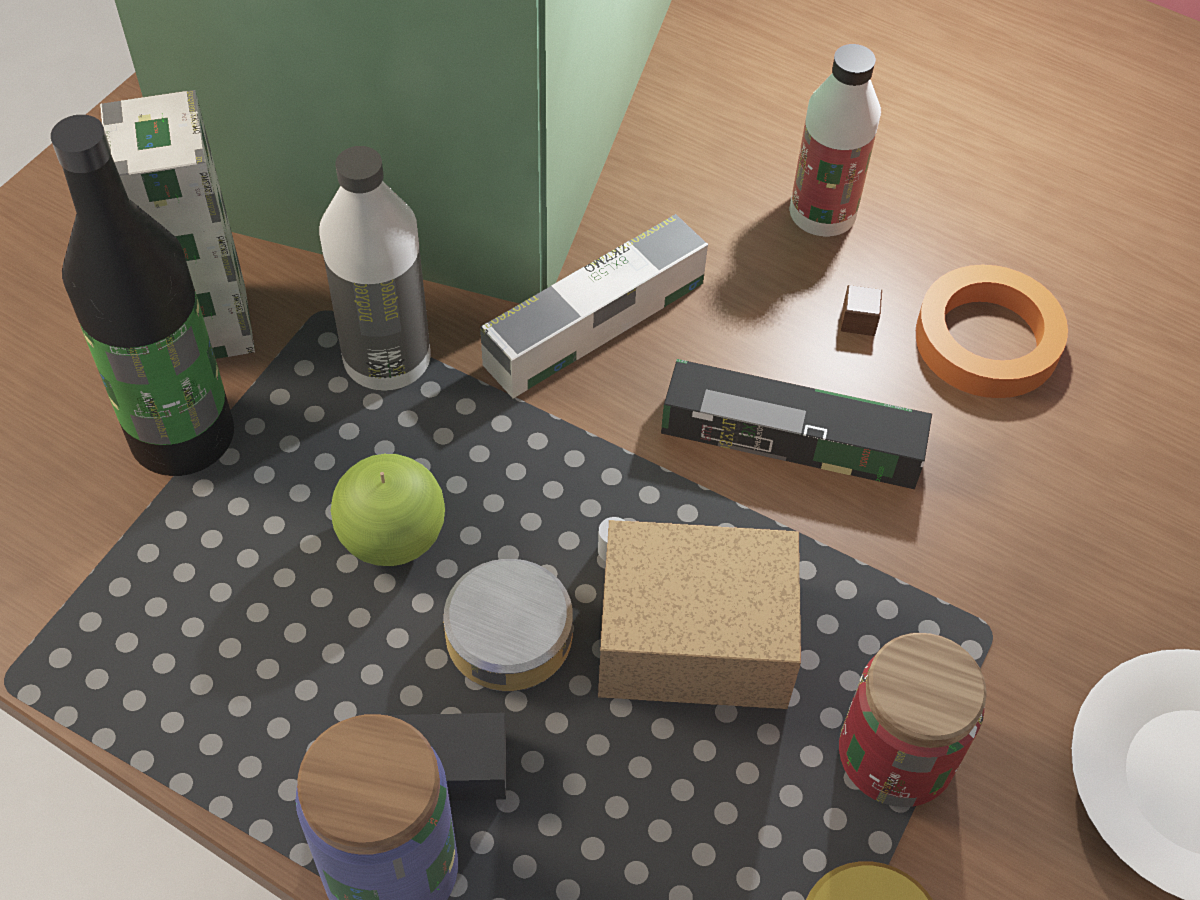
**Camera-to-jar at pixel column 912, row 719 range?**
91.6cm

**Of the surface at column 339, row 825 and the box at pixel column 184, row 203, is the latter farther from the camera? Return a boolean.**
true

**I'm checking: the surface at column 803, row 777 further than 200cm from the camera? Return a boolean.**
false

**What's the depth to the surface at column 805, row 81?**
136.6cm

